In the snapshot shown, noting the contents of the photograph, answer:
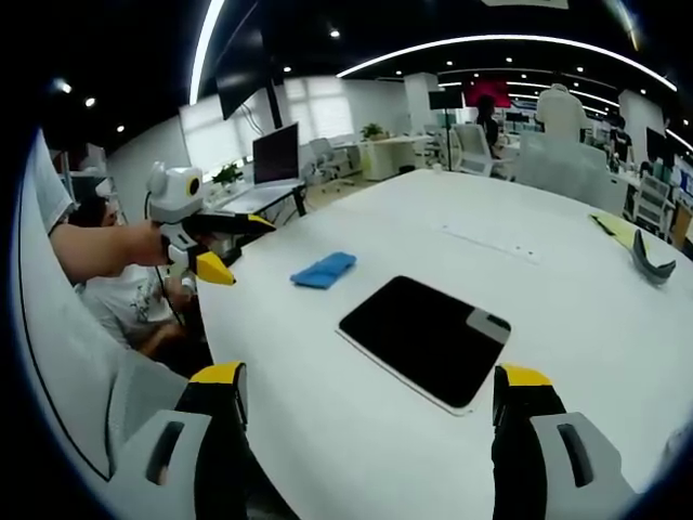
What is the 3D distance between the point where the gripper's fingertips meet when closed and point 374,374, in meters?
0.166

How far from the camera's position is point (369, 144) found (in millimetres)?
3525

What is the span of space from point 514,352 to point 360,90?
6.064 metres

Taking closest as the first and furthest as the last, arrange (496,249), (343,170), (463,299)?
(463,299) < (496,249) < (343,170)

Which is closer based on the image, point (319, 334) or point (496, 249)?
point (319, 334)

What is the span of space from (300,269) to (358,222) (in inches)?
9.77

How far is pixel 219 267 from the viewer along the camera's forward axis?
191 millimetres

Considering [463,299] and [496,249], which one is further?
[496,249]

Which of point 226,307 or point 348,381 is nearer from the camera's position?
point 348,381

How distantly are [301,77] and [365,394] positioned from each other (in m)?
5.523

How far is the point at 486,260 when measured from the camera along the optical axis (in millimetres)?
413

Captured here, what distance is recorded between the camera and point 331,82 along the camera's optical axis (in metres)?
3.966

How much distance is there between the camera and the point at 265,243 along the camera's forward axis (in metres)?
0.692

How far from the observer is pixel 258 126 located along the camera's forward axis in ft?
11.671

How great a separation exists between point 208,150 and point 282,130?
3.809 metres

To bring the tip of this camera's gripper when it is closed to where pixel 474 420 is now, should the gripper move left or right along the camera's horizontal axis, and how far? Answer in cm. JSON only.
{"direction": "right", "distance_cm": 11.6}

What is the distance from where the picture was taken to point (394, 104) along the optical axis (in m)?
5.045

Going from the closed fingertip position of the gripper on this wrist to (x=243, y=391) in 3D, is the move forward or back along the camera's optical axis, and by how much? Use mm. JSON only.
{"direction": "back", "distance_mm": 46}

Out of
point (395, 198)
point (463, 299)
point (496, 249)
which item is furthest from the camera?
point (395, 198)

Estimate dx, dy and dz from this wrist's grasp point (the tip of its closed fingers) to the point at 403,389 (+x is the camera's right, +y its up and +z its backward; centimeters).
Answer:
(4.1, -9.5, -11.6)

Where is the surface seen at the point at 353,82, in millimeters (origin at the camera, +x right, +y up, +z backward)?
(-160, 4450, -4236)

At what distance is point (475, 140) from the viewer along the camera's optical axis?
161.4 centimetres

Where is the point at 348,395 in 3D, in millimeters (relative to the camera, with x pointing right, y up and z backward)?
(-15, -161, -248)

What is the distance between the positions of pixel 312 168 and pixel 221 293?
13.642 feet

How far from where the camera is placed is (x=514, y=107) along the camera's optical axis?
13.580ft

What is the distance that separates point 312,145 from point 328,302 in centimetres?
414.8

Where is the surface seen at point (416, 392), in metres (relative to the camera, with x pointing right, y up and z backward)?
(0.067, -0.152, -0.236)
